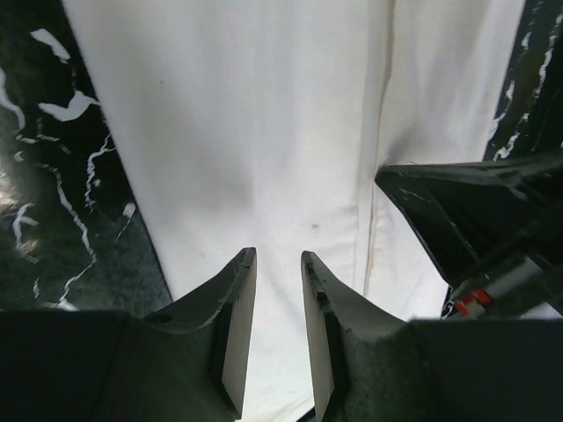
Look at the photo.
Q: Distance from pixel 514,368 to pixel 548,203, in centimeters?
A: 14.6
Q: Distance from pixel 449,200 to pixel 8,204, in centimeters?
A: 20.0
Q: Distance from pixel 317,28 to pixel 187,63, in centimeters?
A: 6.2
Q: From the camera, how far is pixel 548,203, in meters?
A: 0.144
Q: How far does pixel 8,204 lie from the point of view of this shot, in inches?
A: 5.0
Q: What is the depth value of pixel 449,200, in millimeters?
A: 183
